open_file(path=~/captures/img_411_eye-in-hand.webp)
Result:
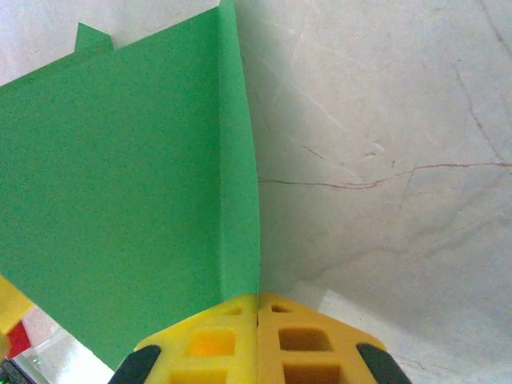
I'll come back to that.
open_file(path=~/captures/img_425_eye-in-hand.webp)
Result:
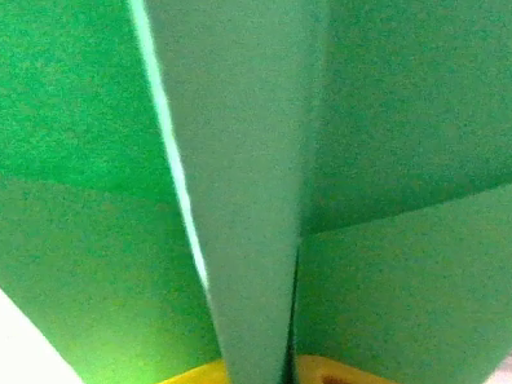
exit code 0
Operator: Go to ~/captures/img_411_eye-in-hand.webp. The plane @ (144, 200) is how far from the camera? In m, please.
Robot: About 0.100 m.
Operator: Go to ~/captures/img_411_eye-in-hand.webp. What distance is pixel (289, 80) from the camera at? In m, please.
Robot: That's 0.087 m.
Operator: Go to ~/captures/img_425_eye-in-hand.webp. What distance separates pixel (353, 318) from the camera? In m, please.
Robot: That's 0.087 m.
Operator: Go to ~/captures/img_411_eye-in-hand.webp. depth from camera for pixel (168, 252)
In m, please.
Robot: Somewhere near 0.109 m.
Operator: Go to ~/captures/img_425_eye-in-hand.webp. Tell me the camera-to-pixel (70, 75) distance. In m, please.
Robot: Close to 0.083 m.
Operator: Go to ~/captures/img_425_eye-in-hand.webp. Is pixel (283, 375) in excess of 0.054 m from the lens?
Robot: Yes
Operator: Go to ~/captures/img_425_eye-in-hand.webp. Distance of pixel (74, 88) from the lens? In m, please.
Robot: Its depth is about 0.084 m.
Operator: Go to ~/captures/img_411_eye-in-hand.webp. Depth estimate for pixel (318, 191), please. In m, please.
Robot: 0.092 m, roughly.
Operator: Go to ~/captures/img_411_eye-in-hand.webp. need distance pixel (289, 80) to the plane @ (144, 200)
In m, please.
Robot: approx 0.057 m
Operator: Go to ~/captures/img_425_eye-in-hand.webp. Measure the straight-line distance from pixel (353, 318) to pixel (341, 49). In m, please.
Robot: roughly 0.045 m
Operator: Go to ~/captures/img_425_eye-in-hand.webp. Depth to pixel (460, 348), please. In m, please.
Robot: Roughly 0.089 m.
